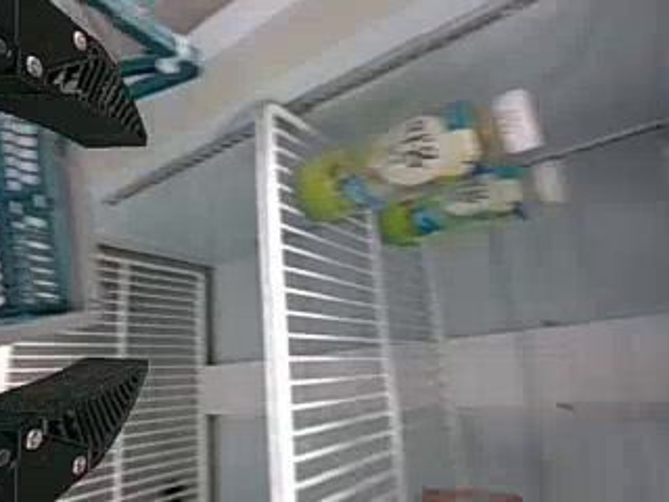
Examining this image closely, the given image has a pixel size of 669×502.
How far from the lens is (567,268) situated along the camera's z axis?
0.54 m

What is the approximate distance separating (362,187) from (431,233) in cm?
15.5

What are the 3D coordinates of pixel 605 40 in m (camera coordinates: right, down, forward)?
(0.205, -0.160, 0.356)

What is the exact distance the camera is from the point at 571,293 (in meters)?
0.53

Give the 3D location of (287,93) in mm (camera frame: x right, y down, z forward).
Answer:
(-40, -132, 377)

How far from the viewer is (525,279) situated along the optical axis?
1.850 feet

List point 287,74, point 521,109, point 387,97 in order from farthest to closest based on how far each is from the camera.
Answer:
1. point 387,97
2. point 287,74
3. point 521,109

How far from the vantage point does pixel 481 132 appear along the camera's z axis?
11.98 inches

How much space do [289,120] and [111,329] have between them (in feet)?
1.72

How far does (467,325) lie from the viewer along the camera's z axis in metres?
0.59

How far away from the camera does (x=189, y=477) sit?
0.76m

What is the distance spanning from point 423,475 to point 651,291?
1.059 feet

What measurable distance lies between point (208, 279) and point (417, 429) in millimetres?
490

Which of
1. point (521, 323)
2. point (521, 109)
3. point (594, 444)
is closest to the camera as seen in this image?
point (521, 109)

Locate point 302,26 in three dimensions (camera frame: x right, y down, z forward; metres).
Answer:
(-0.024, -0.160, 0.320)

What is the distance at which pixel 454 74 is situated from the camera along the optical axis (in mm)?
378

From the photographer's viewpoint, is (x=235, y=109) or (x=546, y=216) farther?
(x=546, y=216)

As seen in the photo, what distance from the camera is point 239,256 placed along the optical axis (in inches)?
32.07

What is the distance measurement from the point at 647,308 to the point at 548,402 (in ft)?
0.47

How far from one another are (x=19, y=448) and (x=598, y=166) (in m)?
0.59

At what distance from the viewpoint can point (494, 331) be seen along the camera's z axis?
22.62 inches

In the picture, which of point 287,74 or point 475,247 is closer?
point 287,74

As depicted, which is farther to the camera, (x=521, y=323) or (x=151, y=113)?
(x=521, y=323)
